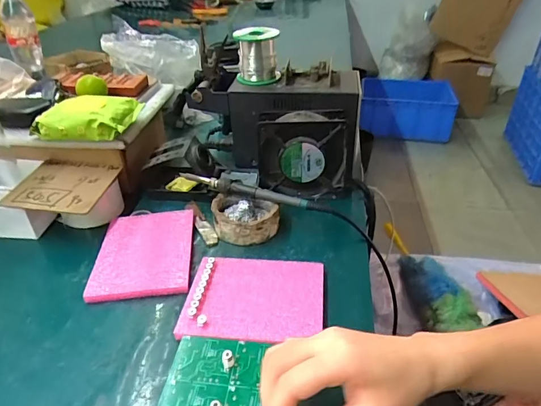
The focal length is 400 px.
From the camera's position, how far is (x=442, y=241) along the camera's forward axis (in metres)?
1.725

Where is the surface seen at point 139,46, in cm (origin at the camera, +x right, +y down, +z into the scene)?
(-24.2, -29.1, 75.0)

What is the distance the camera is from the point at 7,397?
34.2cm

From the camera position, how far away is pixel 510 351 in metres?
0.307

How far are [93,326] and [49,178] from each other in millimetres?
243

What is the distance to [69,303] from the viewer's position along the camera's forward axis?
1.404 feet

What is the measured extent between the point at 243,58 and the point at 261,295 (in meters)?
0.369

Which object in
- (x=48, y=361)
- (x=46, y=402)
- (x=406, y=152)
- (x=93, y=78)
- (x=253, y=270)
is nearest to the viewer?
(x=46, y=402)

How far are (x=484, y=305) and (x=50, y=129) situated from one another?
903mm

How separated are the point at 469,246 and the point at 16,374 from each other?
5.765 ft

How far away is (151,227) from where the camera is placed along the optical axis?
525 mm

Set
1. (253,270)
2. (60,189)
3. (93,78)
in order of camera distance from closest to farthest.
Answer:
1. (253,270)
2. (60,189)
3. (93,78)

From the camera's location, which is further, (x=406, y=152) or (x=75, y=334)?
(x=406, y=152)

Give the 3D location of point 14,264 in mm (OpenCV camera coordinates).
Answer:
(-311, 75, 490)

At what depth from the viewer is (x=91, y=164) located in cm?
59.0

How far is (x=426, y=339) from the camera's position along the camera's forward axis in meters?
0.302

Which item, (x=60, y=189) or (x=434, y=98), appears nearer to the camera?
(x=60, y=189)

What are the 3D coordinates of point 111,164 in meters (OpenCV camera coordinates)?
(-0.230, -0.056, 0.585)

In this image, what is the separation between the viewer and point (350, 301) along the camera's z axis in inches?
16.71

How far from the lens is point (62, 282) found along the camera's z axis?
18.11 inches

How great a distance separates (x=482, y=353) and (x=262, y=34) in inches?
18.94

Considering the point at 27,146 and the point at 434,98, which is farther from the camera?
the point at 434,98
